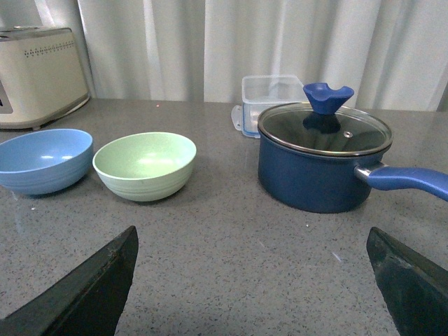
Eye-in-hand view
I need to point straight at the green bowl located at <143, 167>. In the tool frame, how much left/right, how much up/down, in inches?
left: 5.2 inches and down: 5.4 inches
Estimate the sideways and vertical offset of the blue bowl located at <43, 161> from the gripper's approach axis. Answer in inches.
left: 11.6 inches and down: 5.3 inches
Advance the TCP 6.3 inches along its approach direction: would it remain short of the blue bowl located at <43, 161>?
yes
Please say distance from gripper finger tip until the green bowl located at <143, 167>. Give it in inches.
13.8 inches
